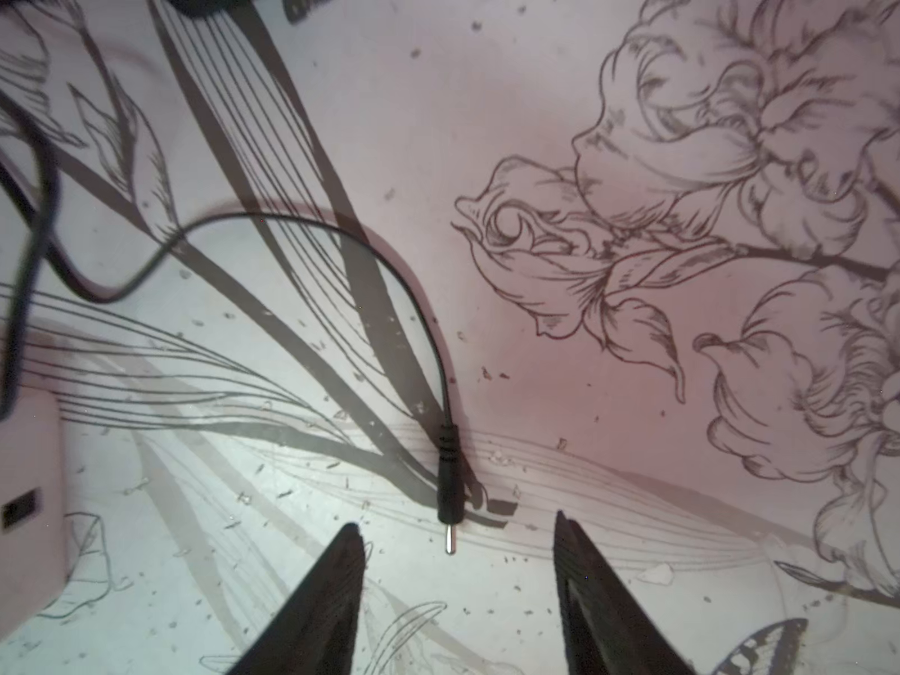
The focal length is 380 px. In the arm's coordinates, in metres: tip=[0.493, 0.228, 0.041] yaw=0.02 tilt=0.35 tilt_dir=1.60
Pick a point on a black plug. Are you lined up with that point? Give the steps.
Black plug: at (450, 481)
Where the gripper would land: (453, 500)
Gap right in the image ≈ -0.001 m
Gap up in the image ≈ 0.006 m
Image right, in the arm's axes = (cos(yaw), sin(yaw)) = (cos(0.02), sin(0.02)) = (1.000, 0.020)
Image up, in the arm's axes = (-sin(yaw), cos(yaw)) = (-0.020, 1.000)
Move = gap right * image right + gap up * image up = -0.001 * (1.000, 0.020) + 0.006 * (-0.020, 1.000) = (-0.001, 0.006) m
Goal = tip + move = (0.493, 0.228) + (-0.001, 0.006) = (0.492, 0.234) m
Distance to move = sqrt((-0.001)^2 + 0.006^2) = 0.006 m
Lined up (within 0.02 m)? 0.006 < 0.02, so yes
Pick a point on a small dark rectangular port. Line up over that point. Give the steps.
Small dark rectangular port: at (19, 509)
Where the gripper would land: (453, 500)
Gap right in the image ≈ -0.120 m
Gap up in the image ≈ 0.002 m
Image right, in the arm's axes = (cos(yaw), sin(yaw)) = (cos(0.02), sin(0.02)) = (1.000, 0.020)
Image up, in the arm's axes = (-sin(yaw), cos(yaw)) = (-0.020, 1.000)
Move = gap right * image right + gap up * image up = -0.120 * (1.000, 0.020) + 0.002 * (-0.020, 1.000) = (-0.120, 0.000) m
Goal = tip + move = (0.493, 0.228) + (-0.120, 0.000) = (0.373, 0.228) m
Distance to move = sqrt((-0.120)^2 + 0.000^2) = 0.120 m
Lined up before moving (within 0.02 m)? 0.120 >= 0.02, so no
